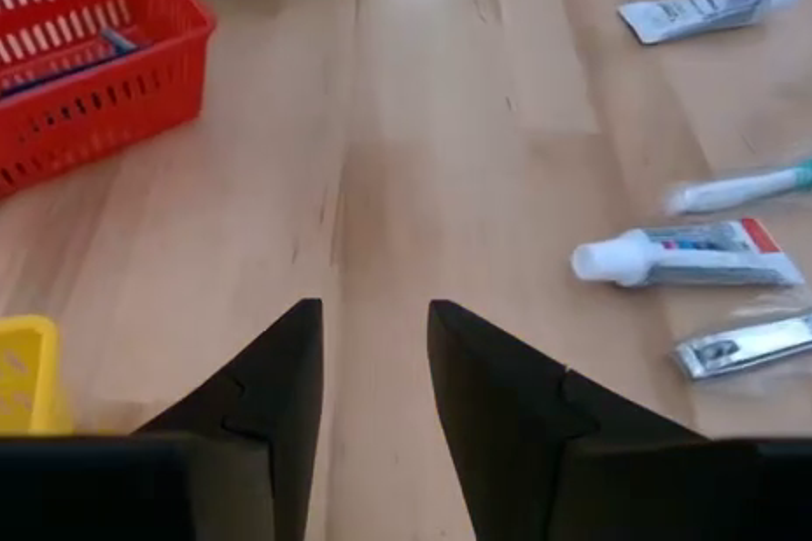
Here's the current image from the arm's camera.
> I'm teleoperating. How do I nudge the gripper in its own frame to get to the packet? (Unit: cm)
16.2 cm to the right, 6.1 cm down, 9.6 cm forward
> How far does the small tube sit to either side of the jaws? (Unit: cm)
22.0 cm to the right
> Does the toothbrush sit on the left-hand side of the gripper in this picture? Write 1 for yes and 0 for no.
0
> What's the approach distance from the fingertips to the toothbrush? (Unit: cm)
16.5 cm
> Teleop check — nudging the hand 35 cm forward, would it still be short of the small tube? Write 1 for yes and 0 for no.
0
